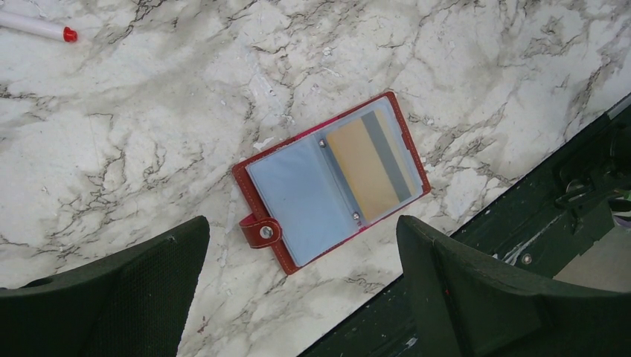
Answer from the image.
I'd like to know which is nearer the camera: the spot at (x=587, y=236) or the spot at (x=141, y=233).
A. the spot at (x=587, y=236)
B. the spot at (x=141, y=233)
B. the spot at (x=141, y=233)
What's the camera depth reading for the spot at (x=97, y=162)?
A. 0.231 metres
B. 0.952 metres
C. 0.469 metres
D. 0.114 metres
A. 0.231 metres
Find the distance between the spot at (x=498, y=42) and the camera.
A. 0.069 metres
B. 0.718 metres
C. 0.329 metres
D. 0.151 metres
C. 0.329 metres
